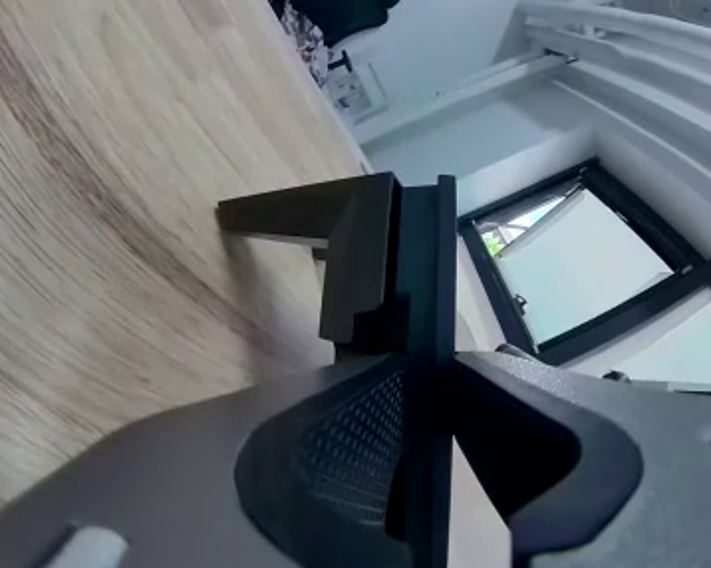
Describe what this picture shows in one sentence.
A tilted close-up shows grey gripper fingers around a dark, angular object by a light wood-grain surface, with a dark-framed window in a pale room behind.
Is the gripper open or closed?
Closed around a dark object
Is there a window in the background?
Yes, there is a window with a dark frame.
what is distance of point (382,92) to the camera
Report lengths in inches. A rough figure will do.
approximately 77 inches
